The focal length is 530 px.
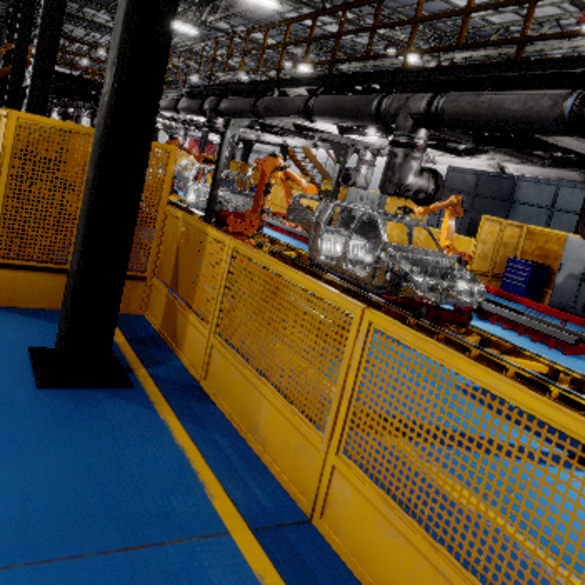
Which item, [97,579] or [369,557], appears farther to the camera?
[369,557]

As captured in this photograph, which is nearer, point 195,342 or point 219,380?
point 219,380

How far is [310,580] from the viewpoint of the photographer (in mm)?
3310

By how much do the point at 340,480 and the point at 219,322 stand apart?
6.83ft

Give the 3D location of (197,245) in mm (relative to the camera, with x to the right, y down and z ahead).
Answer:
(-1070, -544, 5796)

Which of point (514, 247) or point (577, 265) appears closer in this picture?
point (577, 265)

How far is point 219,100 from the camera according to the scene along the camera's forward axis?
493 inches

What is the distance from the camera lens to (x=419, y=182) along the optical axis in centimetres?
764

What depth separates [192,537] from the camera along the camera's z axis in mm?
3354

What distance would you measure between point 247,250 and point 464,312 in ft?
20.9

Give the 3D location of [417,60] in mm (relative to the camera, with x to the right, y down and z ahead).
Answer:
(4926, -9352, 20855)

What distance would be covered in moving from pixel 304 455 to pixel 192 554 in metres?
1.05

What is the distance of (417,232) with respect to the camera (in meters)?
18.0

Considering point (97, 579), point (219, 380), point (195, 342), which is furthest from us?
point (195, 342)

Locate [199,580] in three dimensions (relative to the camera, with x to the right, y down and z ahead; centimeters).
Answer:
(-52, 152, 306)

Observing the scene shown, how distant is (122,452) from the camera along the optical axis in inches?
156

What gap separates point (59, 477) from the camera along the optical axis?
3.51 m

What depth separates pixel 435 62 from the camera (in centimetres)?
2133

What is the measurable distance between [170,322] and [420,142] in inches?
166

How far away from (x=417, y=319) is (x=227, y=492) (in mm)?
6390

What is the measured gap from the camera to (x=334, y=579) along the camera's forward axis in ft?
11.1

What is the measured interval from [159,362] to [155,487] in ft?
6.89

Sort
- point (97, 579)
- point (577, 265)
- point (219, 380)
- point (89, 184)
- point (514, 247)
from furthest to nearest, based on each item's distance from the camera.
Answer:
1. point (514, 247)
2. point (577, 265)
3. point (219, 380)
4. point (89, 184)
5. point (97, 579)
